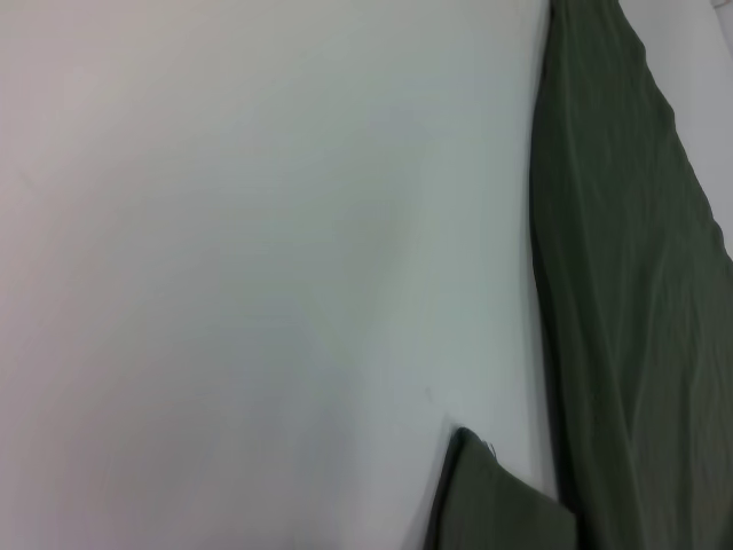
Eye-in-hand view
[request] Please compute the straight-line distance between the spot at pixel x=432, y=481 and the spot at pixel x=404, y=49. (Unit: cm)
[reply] 15.1
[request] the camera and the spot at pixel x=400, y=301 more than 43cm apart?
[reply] No
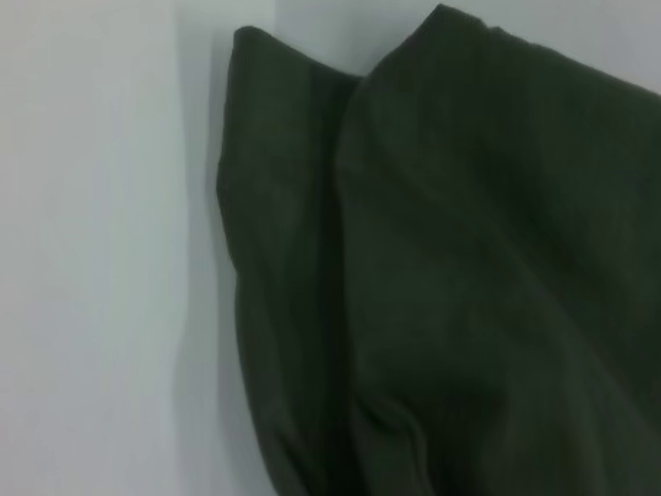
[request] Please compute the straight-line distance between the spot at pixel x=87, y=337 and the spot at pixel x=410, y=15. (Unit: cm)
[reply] 14.2
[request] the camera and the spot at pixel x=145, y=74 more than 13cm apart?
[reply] Yes
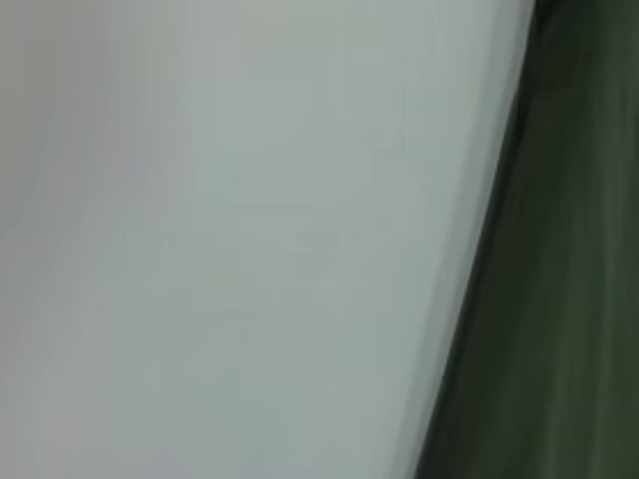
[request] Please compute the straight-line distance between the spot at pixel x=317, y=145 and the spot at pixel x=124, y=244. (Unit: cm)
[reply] 4.7
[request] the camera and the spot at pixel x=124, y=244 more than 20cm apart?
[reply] No
